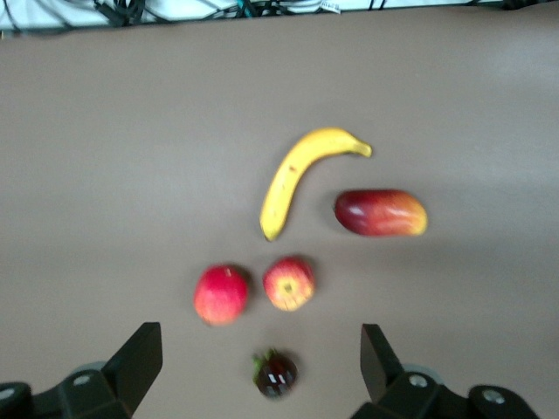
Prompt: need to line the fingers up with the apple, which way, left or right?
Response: Right

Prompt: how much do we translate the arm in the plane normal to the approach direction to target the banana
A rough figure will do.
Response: Right by 3 centimetres; up by 9 centimetres

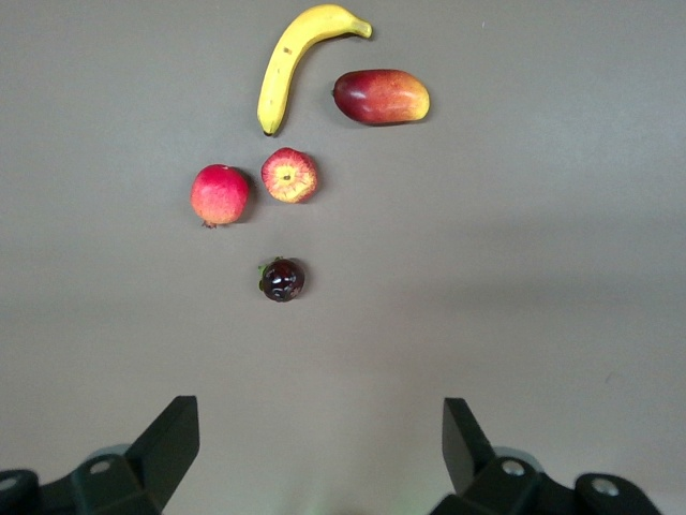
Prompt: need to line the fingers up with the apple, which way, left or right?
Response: Left

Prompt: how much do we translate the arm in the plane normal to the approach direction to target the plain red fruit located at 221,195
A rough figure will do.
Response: Left by 15 centimetres; up by 11 centimetres

